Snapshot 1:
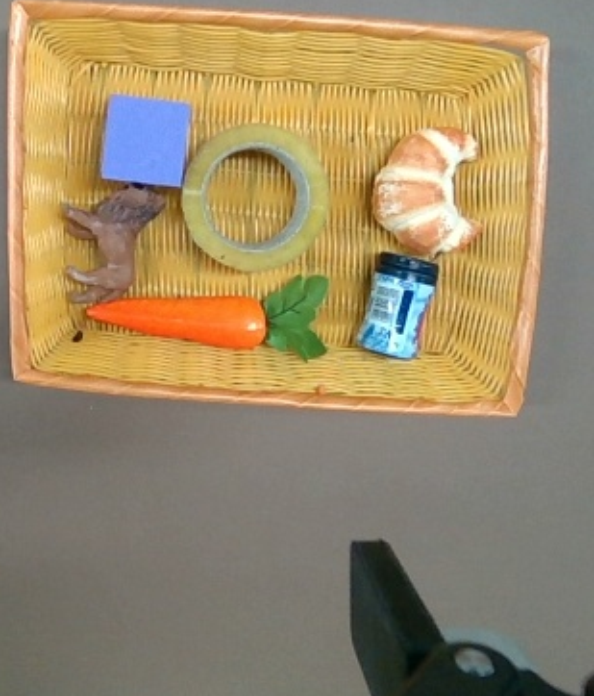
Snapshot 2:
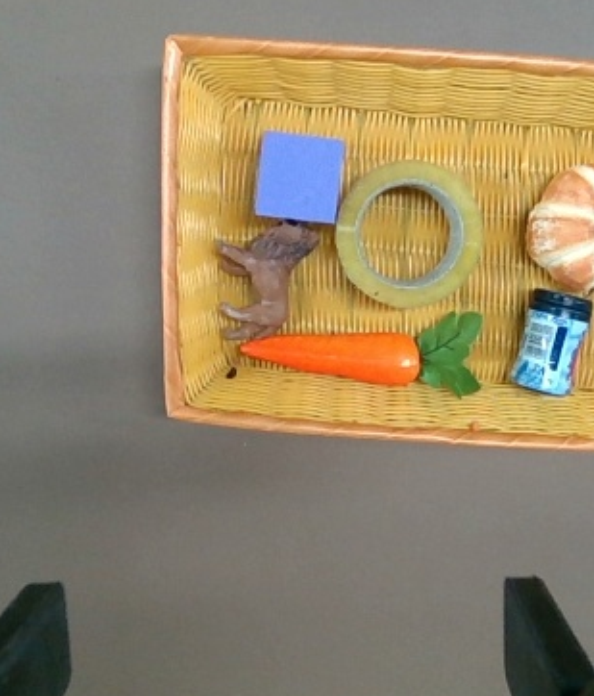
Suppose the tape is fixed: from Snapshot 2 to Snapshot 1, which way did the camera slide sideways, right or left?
right

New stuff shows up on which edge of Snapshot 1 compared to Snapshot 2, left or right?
right

